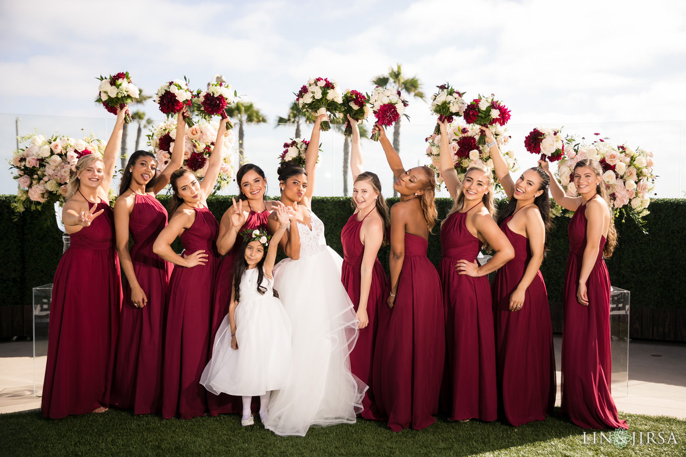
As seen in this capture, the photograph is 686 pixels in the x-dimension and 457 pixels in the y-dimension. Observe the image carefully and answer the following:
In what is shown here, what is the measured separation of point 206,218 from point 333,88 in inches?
74.5

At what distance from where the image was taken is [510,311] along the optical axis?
4480 millimetres

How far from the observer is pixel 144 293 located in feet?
15.2

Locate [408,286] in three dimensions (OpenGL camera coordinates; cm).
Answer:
(61, -53, -432)

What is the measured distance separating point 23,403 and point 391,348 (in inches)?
162

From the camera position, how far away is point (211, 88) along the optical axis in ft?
16.5

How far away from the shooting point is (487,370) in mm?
4359

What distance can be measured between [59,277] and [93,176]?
3.44ft

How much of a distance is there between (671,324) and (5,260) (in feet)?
37.9

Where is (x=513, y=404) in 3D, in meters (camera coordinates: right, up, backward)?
(1.62, -1.67, -4.41)

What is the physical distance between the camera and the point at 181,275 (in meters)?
4.54

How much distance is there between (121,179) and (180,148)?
808 millimetres

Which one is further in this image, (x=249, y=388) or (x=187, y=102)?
(x=187, y=102)

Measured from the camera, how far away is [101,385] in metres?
4.67

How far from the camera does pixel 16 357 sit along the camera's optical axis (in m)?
7.00

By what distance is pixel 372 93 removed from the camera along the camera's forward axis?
4.98 meters

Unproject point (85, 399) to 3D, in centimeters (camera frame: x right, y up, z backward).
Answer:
(-252, -167, -457)

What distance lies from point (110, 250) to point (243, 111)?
15.6m

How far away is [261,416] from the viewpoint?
4.32 m

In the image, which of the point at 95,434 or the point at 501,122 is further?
the point at 501,122
